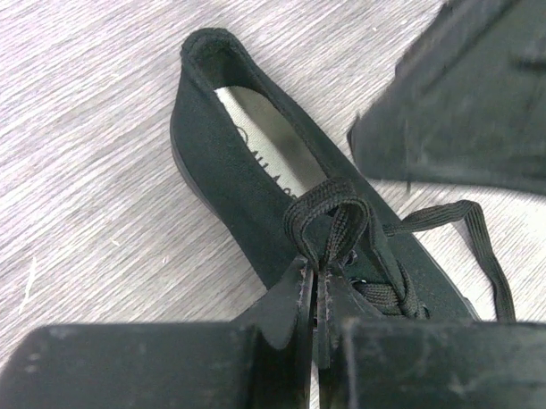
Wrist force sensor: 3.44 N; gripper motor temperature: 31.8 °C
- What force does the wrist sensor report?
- 3.44 N
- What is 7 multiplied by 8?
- 56
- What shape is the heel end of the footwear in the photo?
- The heel end is rounded.
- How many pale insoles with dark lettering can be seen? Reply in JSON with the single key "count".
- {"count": 1}
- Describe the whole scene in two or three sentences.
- A black lace-up shoe with a pale insole lies on a light grey surface with a wood-grain pattern. Dark gripper fingers at the bottom of the view are at its laces, which stand up in a loop. Another dark, ridged object reaches in from the upper right.
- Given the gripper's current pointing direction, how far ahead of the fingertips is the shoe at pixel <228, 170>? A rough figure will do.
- 3 cm ahead.
